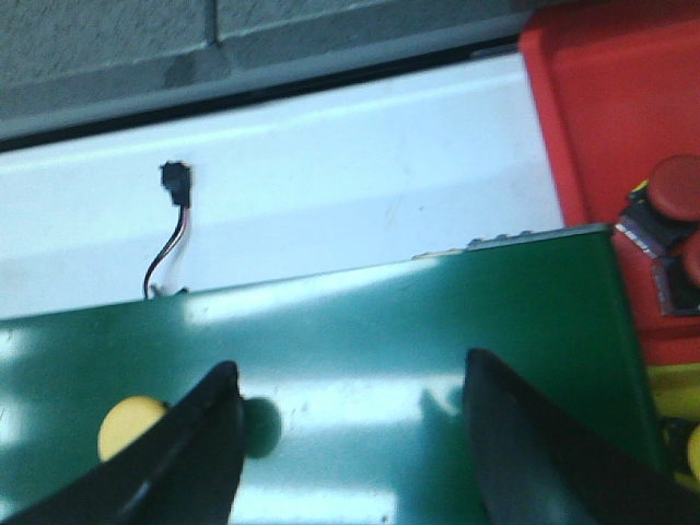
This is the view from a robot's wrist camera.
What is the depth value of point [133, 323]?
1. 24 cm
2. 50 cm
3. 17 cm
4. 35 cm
4.
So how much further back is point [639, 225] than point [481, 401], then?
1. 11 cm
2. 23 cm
2.
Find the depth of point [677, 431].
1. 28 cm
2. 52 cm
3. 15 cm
1.
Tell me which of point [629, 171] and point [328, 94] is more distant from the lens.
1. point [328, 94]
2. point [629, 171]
1.
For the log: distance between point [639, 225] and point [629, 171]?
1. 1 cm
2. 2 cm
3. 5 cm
3.
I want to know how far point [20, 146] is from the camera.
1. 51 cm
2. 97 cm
1.
